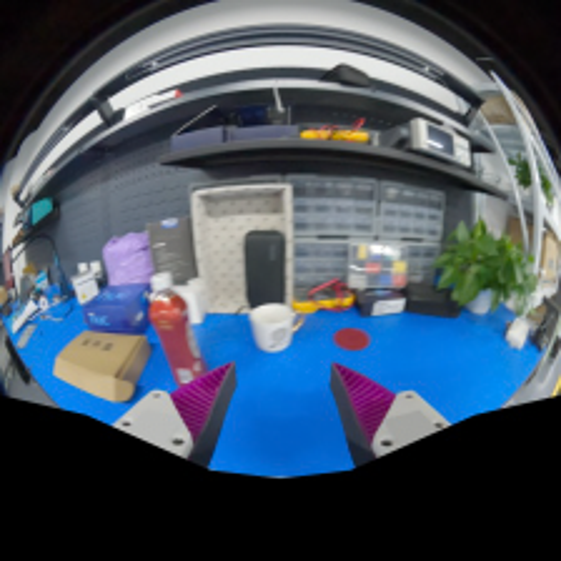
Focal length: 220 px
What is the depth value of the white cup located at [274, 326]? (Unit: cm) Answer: 42.6 cm
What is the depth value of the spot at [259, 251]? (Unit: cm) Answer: 55.5 cm
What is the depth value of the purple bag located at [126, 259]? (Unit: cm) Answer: 57.2 cm
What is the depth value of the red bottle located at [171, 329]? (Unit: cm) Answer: 29.6 cm
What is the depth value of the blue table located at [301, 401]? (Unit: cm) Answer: 33.6 cm
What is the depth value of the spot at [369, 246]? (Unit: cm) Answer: 60.7 cm
